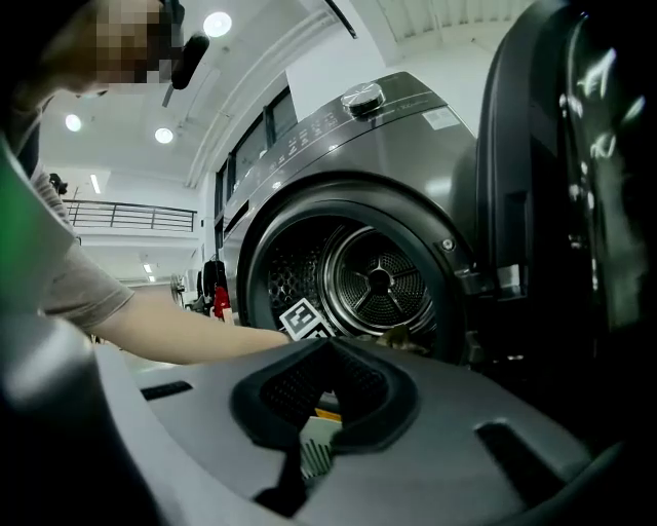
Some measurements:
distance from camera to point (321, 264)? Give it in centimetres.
72.3 cm
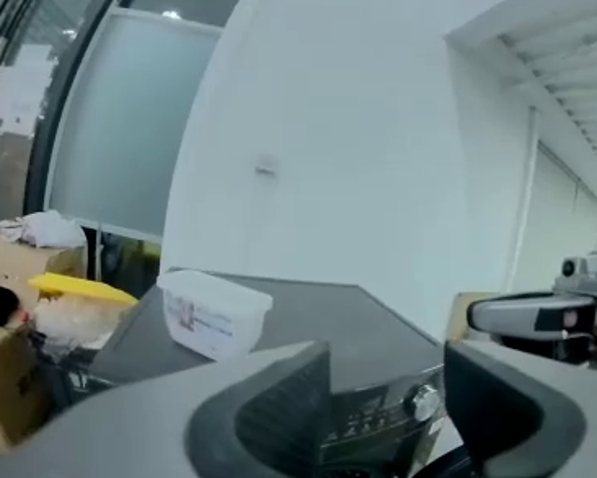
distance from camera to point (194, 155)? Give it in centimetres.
101.7 cm
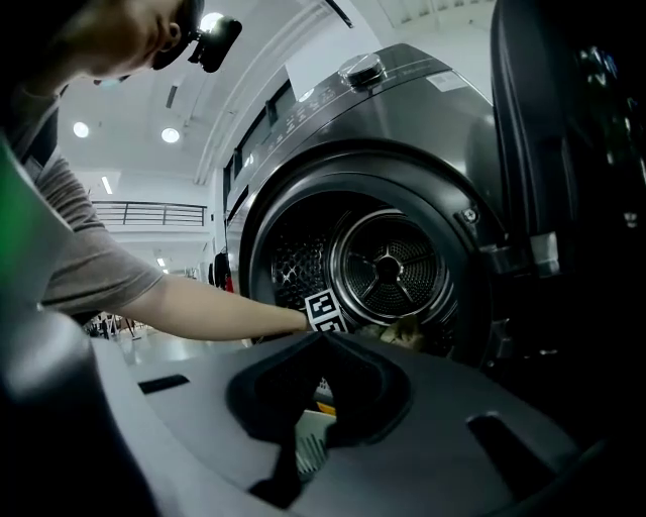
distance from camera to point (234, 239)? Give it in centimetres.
35.4 cm
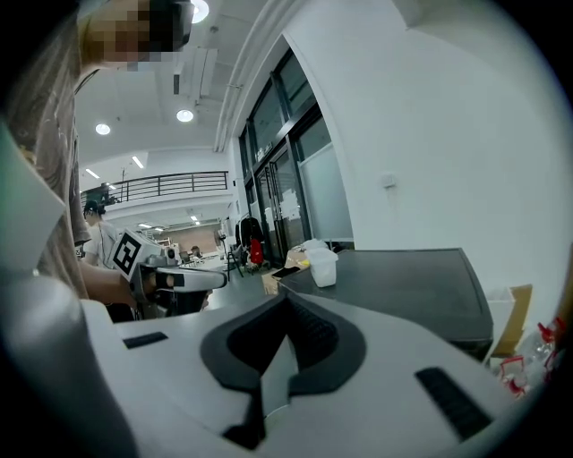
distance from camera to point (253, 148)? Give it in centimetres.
345.2 cm
